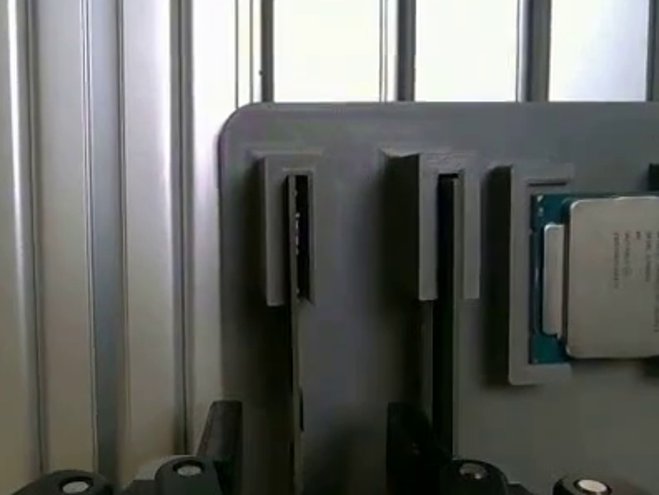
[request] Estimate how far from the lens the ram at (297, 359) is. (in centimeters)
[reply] 17.0
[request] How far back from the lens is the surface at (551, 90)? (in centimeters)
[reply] 19.5
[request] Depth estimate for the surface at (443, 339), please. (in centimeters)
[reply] 17.6
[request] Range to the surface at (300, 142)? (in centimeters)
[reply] 17.5
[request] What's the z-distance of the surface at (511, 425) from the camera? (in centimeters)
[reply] 19.1
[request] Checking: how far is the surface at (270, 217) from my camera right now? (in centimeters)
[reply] 15.4
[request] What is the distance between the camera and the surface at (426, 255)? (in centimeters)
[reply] 15.9
